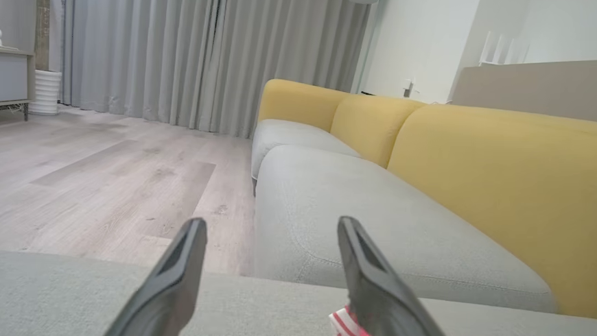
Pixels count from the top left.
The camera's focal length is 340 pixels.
The depth at point (73, 102) is 3.34 m.
The depth at point (101, 74) is 3.35 m.
The depth at point (239, 161) is 2.57 m.
The depth at point (492, 78) is 1.59 m.
The depth at point (350, 141) is 2.28 m.
The depth at point (462, 14) is 1.91 m.
In this image, the depth of point (595, 184) is roughly 0.71 m.
